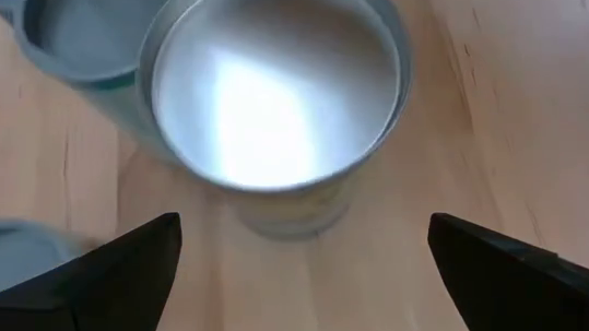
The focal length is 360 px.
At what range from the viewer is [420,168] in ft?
0.579

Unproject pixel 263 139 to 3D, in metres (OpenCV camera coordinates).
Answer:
(-0.007, -0.006, 0.082)

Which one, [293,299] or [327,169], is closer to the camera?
[327,169]

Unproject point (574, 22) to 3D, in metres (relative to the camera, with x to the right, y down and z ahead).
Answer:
(0.152, -0.078, 0.201)

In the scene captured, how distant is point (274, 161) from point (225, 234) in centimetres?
9.8

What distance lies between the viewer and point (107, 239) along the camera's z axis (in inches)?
6.63

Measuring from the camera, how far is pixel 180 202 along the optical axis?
0.174m

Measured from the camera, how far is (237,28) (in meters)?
0.090

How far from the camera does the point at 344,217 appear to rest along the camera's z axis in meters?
0.169

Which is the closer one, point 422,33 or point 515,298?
point 515,298

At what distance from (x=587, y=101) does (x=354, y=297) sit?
0.505 feet

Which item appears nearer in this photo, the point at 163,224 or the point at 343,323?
the point at 163,224

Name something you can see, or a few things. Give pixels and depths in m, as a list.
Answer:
- can (278, 109): 0.084 m

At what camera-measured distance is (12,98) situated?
0.643 feet

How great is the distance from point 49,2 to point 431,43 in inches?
7.07

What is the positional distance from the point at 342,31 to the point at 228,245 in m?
0.114

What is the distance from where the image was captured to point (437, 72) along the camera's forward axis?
0.193 meters

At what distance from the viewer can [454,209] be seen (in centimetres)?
17.0
